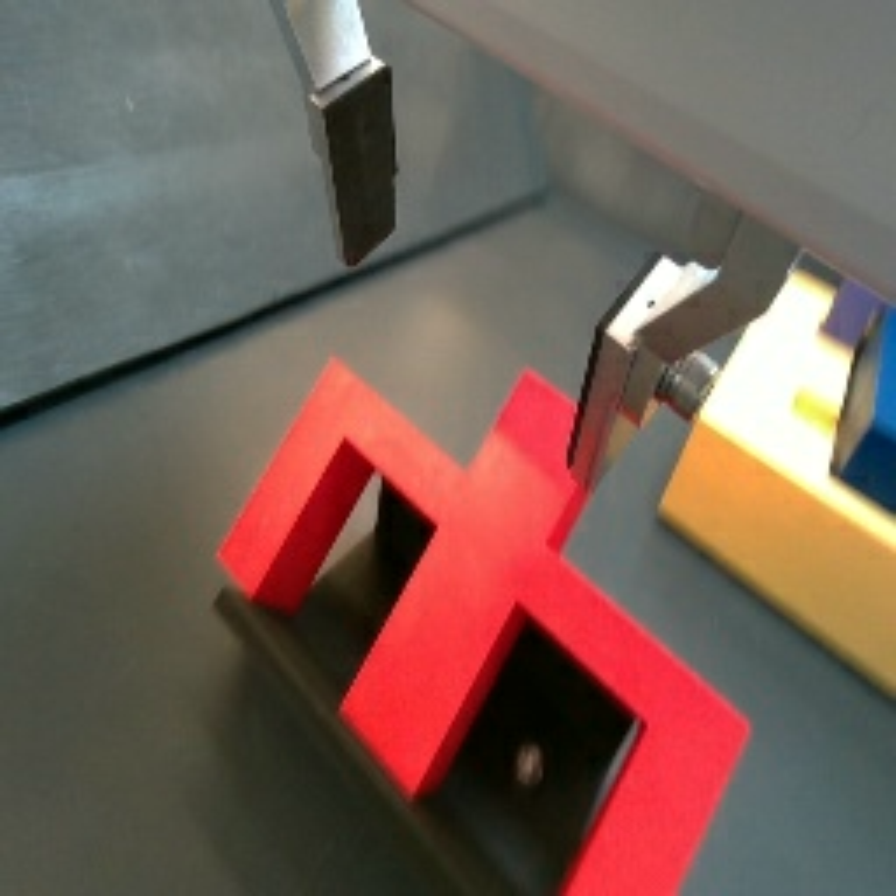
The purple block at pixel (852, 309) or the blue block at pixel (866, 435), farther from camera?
the purple block
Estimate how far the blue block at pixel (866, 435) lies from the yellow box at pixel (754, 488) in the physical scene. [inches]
1.8 inches
